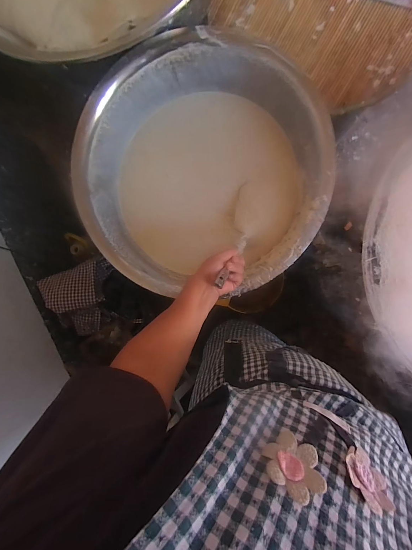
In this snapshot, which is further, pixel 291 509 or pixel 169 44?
pixel 169 44

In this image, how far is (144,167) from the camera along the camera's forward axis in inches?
25.78

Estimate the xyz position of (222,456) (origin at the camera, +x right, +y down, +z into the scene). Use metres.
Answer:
(0.011, 0.116, 0.156)

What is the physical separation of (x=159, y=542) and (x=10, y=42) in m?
0.816

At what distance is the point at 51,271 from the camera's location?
35.75 inches

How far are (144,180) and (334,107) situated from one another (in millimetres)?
520

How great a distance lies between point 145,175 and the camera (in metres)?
0.658

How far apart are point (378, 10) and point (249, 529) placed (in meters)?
1.011

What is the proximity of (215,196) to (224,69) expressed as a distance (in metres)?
0.274

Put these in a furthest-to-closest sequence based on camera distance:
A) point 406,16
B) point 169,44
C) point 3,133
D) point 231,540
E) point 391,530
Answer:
point 3,133 > point 406,16 > point 169,44 > point 391,530 > point 231,540

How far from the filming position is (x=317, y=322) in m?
1.072

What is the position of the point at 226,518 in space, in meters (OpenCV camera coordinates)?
(0.011, 0.134, 0.134)

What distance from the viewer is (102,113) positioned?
556mm

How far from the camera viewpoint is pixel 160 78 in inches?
22.69

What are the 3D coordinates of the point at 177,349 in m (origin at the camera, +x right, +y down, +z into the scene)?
(-0.040, 0.105, 0.347)

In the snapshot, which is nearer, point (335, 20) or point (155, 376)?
point (155, 376)

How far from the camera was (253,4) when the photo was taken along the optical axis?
0.661 metres

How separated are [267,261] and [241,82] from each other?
0.418m

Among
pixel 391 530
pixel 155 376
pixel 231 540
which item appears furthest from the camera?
pixel 155 376

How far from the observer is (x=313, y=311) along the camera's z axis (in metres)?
1.077

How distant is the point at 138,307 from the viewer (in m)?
0.877

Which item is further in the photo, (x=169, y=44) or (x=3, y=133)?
(x=3, y=133)

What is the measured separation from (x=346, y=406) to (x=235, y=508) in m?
0.185
